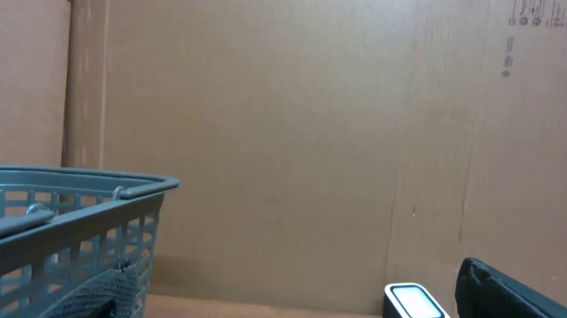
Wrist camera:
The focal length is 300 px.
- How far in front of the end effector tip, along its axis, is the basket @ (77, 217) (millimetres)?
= 118
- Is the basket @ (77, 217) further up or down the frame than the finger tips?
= up
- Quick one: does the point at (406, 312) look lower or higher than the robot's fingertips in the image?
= lower
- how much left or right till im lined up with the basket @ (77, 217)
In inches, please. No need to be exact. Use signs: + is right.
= -6
